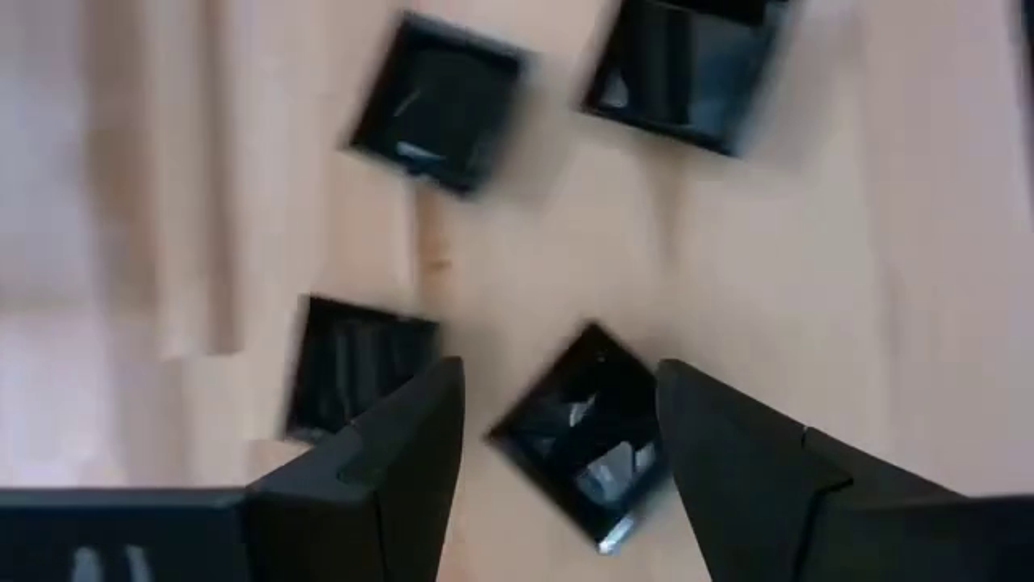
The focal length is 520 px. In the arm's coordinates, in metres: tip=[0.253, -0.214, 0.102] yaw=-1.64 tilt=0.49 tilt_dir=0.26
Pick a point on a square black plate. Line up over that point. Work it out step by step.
Square black plate: pixel (585, 430)
Spot straight below the gripper: (589, 371)
Error right in the image ≈ -0.002 m
Error up in the image ≈ -0.022 m
Image right, in the arm's axes = (cos(yaw), sin(yaw)) = (cos(-1.64), sin(-1.64)) = (-0.069, -0.998)
Image up, in the arm's axes = (-sin(yaw), cos(yaw)) = (0.998, -0.069)
Move = error right * image right + error up * image up = -0.002 * (-0.069, -0.998) + (-0.022) * (0.998, -0.069) = (-0.022, 0.004) m
Goal = tip + move = (0.253, -0.214) + (-0.022, 0.004) = (0.231, -0.210) m
Length of the move = sqrt((-0.022)^2 + 0.004^2) = 0.022 m
Already lined up (within 0.02 m)? 0.022 >= 0.02, so no
